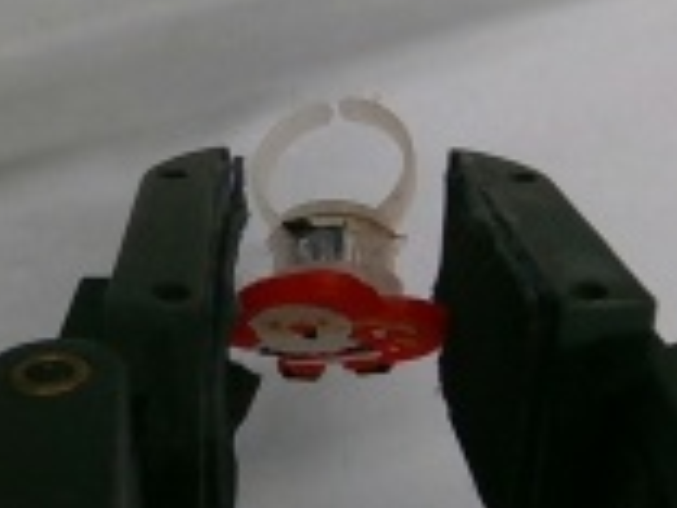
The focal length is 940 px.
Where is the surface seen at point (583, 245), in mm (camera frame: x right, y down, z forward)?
(22, -1, 86)

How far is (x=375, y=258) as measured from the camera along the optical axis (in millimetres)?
94

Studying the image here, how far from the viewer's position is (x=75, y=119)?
13.0 cm

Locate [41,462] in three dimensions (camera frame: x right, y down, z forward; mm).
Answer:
(-20, 14, 62)

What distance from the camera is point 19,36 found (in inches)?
5.08

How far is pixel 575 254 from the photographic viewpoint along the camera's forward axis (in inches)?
3.31

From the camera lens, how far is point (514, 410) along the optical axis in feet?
0.274

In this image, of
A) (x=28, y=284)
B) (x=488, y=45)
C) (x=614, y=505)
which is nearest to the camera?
(x=614, y=505)

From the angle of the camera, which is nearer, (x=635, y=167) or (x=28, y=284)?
(x=28, y=284)

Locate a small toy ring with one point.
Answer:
[340, 249]

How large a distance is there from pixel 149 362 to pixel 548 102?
0.320 ft

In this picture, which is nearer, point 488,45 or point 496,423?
point 496,423

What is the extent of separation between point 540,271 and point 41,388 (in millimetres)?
42

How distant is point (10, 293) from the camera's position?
0.123 metres

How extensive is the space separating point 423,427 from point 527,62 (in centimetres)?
6.1

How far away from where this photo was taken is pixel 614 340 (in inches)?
3.08

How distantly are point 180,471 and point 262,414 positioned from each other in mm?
54

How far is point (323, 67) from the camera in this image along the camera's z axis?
0.469 ft
